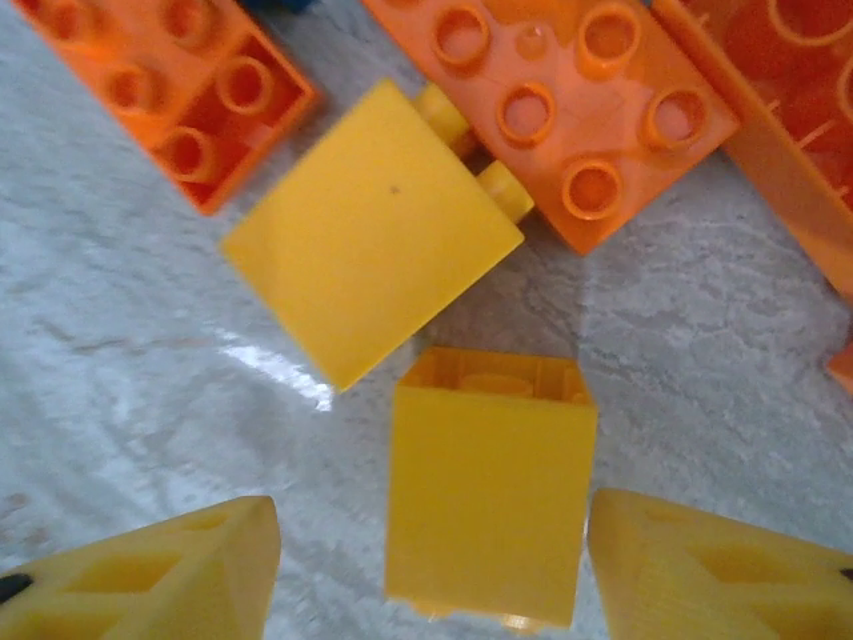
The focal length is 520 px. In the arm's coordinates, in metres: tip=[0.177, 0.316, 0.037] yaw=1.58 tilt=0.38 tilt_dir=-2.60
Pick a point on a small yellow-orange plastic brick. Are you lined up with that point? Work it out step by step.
Small yellow-orange plastic brick: pixel (487, 494)
Going straight down, the gripper lands at: (434, 517)
Error right in the picture ≈ 0.010 m
Error up in the picture ≈ 0.009 m
Picture right, in the arm's axes = (cos(yaw), sin(yaw)) = (cos(1.58), sin(1.58)) = (-0.009, 1.000)
Picture up, in the arm's axes = (-sin(yaw), cos(yaw)) = (-1.000, -0.009)
Move = error right · picture right + error up · picture up = 0.010 · (-0.009, 1.000) + 0.009 · (-1.000, -0.009) = (-0.009, 0.010) m
New position = tip + move = (0.177, 0.316) + (-0.009, 0.010) = (0.168, 0.326) m
Length of the move = √((-0.009)² + 0.010²) = 0.013 m
Lined up (within 0.02 m)? 0.013 < 0.02, so yes
